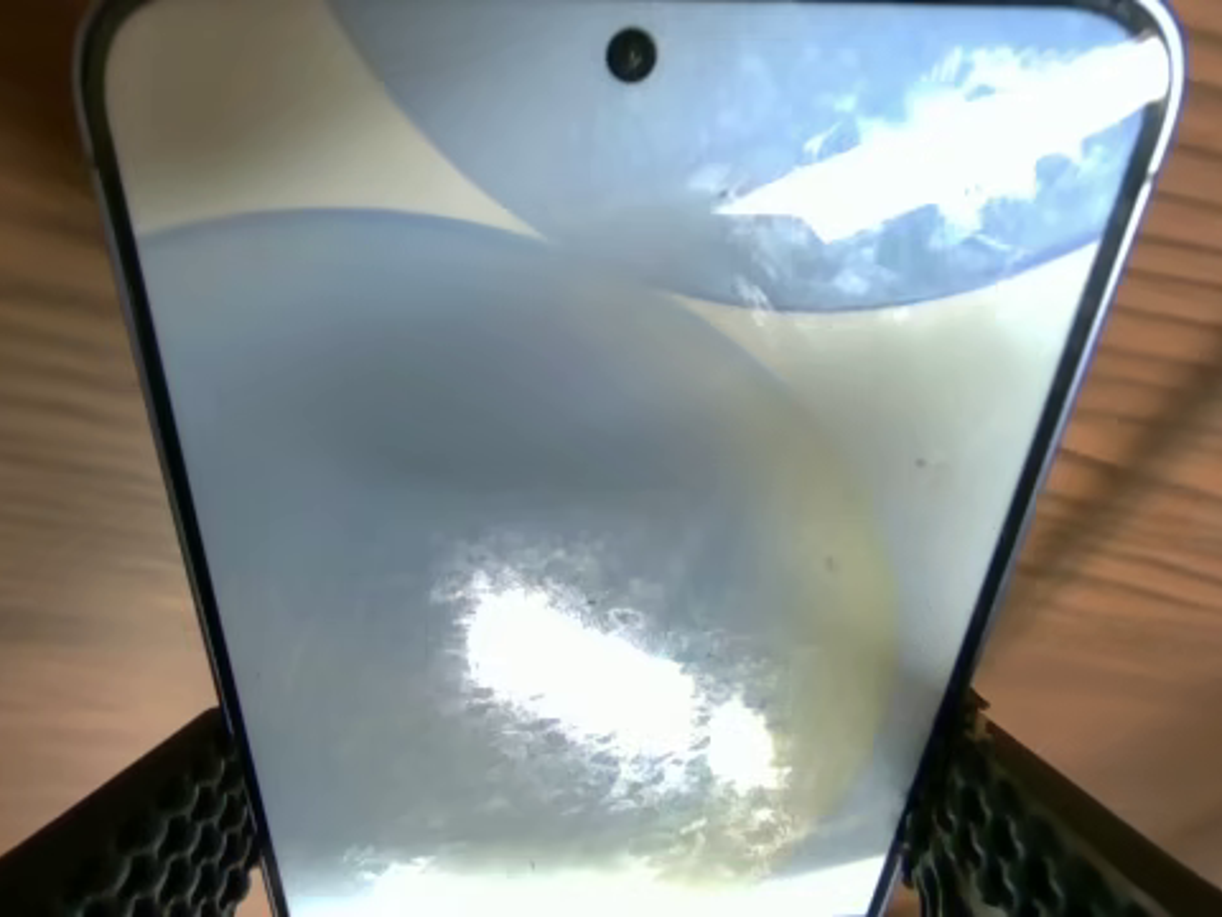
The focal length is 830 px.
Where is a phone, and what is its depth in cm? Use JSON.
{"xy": [617, 281], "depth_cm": 6.1}
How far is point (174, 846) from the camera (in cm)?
7.5
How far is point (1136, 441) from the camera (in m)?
0.177
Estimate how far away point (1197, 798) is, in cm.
32.6
